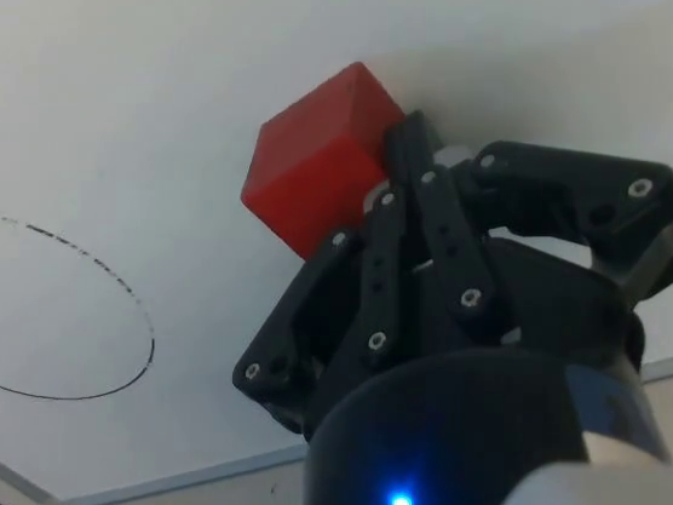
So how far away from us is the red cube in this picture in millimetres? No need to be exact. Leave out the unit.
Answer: 243
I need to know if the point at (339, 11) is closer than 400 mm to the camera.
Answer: Yes
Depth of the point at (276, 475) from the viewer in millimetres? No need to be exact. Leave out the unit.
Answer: 498
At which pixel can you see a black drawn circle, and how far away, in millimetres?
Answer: (51, 310), 388 mm
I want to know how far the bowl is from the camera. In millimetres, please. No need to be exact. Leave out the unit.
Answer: Not in view
